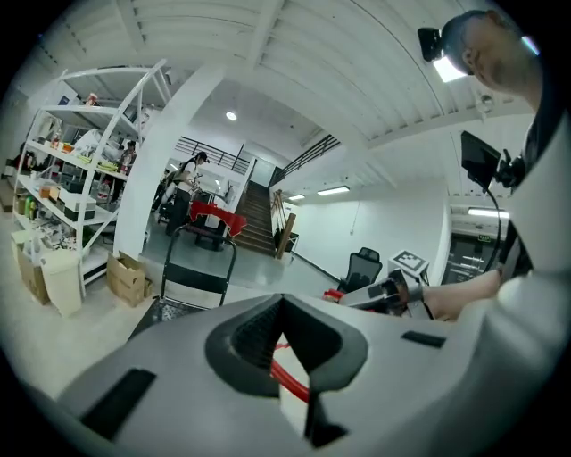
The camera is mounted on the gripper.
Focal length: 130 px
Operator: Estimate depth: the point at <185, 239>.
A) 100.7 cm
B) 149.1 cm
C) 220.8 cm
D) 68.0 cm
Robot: C
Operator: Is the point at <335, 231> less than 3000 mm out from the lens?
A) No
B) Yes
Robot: A
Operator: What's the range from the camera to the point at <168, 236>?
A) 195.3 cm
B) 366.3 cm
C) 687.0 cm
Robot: A
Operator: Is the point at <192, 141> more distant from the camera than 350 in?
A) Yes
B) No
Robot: B
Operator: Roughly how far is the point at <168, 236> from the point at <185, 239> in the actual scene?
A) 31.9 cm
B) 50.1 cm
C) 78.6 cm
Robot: A
